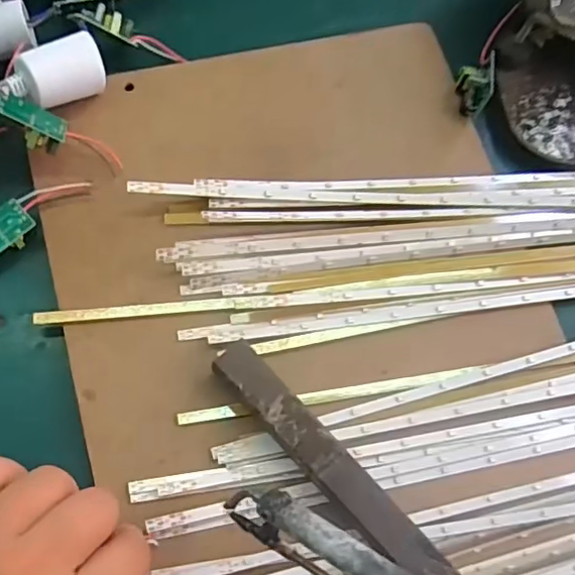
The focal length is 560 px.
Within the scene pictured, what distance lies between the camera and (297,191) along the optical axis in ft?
1.09

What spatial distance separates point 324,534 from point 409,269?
16.6 centimetres

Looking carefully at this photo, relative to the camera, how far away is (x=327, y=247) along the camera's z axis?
32.2 cm

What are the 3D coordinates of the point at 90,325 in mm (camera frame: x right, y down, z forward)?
(-105, 21, 282)

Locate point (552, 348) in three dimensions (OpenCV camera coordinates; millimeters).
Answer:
(139, 38, 327)

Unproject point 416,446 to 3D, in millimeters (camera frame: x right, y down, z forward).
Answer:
(63, 84, 290)

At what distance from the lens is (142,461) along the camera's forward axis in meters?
0.26

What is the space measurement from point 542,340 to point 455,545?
0.406 feet

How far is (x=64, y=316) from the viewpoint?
28.1 centimetres

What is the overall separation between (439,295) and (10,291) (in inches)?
9.18

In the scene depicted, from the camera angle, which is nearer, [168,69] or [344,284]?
[344,284]

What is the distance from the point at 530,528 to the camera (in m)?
0.28

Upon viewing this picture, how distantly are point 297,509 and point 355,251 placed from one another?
0.522 feet

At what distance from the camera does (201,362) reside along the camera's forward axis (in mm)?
286

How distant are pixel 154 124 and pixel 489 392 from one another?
0.24 meters

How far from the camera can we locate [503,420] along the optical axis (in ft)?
0.99

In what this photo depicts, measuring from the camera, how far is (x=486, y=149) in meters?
0.38

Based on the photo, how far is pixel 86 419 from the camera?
0.26m

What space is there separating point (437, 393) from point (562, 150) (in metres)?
0.17

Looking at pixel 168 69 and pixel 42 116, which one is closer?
pixel 42 116

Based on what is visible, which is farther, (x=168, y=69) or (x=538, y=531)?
(x=168, y=69)
